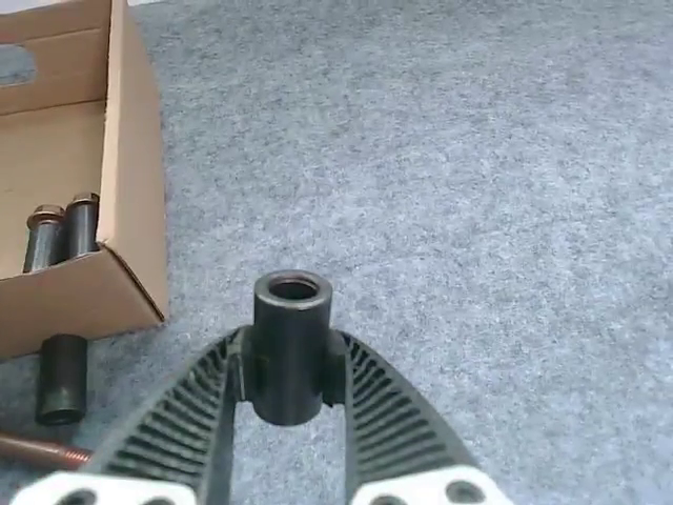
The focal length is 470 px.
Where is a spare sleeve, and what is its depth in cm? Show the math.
Pixel: (62, 380)
Edge pixels: (60, 424), (63, 335)
Size in the image = √((63 - 60)² + (424 - 335)²) = 89 px
Actual size ≈ 3.6 cm
Distance from the camera = focal length · actual size / size in the image = 470 · 3.6 / 89 = 19.0 cm
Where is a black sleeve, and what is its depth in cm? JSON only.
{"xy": [289, 348], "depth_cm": 11.0}
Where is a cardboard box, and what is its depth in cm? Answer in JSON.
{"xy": [131, 189], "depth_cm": 21.3}
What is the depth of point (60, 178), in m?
0.283
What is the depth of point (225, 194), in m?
0.275
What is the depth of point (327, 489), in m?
0.185
